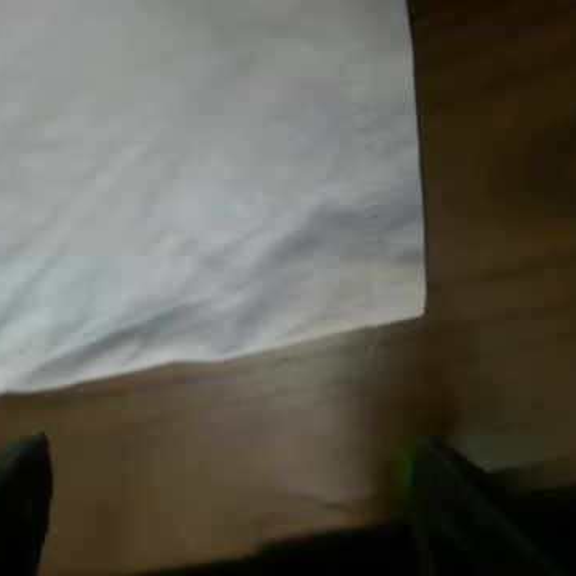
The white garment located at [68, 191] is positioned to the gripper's left.
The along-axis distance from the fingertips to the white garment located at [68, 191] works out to 5 inches.
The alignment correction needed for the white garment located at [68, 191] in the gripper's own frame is 2 inches left and 1 inch up.
